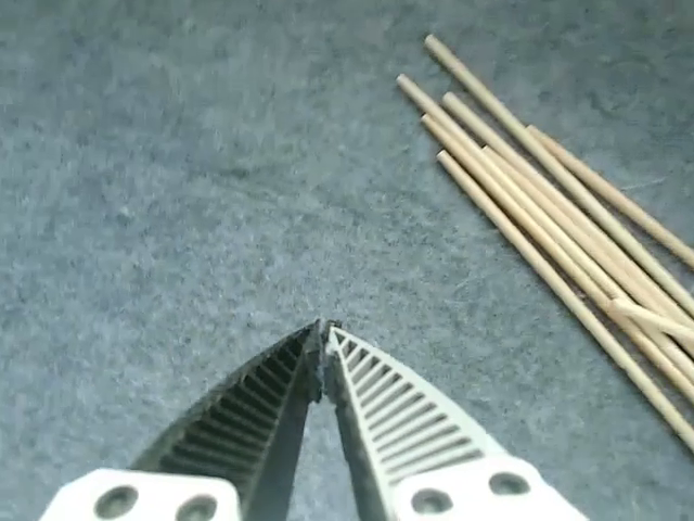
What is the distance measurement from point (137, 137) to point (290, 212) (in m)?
0.086

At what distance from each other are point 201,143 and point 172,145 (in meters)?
0.014

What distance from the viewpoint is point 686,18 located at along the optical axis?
0.822ft

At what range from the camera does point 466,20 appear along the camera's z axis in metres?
0.255

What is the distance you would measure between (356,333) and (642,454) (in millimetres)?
127

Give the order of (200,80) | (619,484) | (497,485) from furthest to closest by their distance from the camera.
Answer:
(200,80)
(619,484)
(497,485)

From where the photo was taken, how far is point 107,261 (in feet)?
0.747

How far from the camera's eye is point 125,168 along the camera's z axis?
23.9 centimetres

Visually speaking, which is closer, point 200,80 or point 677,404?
point 677,404

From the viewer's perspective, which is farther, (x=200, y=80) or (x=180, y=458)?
(x=200, y=80)

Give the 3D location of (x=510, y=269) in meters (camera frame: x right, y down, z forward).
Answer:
(0.073, 0.003, 0.220)

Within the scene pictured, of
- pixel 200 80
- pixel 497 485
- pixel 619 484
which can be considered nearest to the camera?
pixel 497 485

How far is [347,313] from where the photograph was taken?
218 mm

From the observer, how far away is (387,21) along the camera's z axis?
0.840 feet

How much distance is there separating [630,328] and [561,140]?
92 millimetres

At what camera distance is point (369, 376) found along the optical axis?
108 millimetres

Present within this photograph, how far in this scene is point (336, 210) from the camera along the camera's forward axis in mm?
230

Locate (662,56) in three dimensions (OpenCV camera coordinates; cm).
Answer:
(15.8, -10.3, 24.5)

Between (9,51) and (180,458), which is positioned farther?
(9,51)

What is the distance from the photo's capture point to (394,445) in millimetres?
87

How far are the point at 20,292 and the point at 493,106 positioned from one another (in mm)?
238

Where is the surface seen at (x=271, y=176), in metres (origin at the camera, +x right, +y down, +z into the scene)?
(-0.036, -0.041, 0.235)

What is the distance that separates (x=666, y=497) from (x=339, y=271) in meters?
0.163
